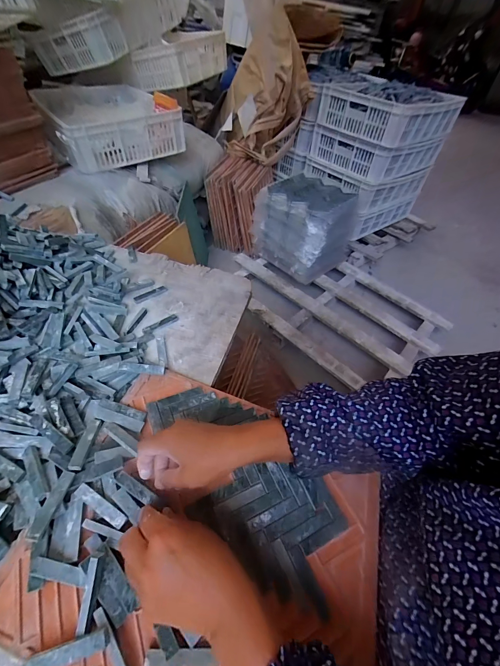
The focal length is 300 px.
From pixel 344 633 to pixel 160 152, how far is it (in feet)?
4.381

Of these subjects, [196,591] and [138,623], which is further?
[138,623]

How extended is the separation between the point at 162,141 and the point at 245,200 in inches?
16.05

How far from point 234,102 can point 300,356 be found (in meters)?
1.722

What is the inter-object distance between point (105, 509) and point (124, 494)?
0.86 inches

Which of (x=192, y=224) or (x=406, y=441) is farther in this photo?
(x=192, y=224)

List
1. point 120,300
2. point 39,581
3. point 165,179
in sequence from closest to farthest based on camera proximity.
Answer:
point 39,581 → point 120,300 → point 165,179

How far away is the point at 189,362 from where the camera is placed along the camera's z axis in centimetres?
47.2

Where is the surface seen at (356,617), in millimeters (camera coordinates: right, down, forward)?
(109, 292, 308)

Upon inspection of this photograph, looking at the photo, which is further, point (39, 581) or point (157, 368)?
point (157, 368)

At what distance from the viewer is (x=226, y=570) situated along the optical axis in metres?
0.254

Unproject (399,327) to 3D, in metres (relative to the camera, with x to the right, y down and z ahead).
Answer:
(0.573, -0.021, 1.137)

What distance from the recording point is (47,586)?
0.280m

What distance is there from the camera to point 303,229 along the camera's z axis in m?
1.094

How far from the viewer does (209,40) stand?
58.83 inches

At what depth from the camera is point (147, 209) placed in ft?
3.329

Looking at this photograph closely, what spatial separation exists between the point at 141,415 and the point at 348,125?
1.544 meters

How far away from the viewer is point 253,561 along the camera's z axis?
12.64 inches

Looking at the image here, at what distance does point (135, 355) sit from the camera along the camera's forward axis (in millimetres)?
453

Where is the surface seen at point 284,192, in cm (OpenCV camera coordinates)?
(13.7, -55.1, 116.8)

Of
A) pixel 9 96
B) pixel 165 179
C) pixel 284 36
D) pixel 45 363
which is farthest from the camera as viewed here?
pixel 284 36

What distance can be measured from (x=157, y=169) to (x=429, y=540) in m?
1.260

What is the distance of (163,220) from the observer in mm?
1023
